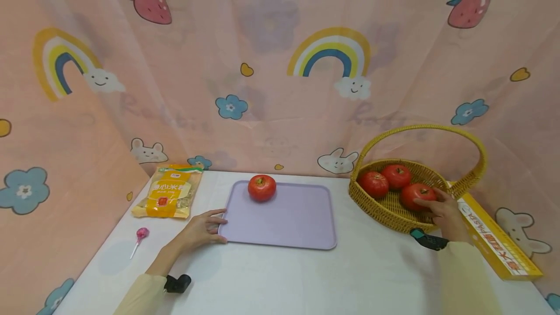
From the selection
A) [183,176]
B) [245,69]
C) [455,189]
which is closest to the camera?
[245,69]

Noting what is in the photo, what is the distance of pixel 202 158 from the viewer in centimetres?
72.0

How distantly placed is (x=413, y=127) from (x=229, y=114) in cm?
44.4

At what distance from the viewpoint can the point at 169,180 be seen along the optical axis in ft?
2.137

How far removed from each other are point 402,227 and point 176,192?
0.610 meters

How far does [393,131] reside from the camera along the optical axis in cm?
47.1

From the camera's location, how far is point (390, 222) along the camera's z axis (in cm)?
54.2

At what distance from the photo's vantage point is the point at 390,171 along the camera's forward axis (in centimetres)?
62.7

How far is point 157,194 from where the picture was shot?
0.594 metres

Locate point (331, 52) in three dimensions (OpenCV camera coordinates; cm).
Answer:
(12.9, -25.3, 46.0)

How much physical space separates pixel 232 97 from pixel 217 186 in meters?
0.315

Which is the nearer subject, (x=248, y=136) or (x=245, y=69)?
(x=245, y=69)

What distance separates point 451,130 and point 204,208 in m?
0.633

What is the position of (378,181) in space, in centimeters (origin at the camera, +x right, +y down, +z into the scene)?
(29.4, 7.4, 58.6)

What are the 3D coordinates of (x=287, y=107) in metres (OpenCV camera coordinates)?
(0.041, -0.145, 0.556)

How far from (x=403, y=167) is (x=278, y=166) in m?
0.382

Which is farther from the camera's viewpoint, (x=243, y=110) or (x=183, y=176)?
(x=183, y=176)

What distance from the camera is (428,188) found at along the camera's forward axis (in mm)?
565

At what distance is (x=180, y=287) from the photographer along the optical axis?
41.8 cm

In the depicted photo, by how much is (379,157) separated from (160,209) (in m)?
0.674

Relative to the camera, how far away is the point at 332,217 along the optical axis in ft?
1.907

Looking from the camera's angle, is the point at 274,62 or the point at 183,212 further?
the point at 183,212

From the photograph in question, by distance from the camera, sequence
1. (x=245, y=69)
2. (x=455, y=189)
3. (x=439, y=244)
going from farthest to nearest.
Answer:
(x=455, y=189)
(x=245, y=69)
(x=439, y=244)
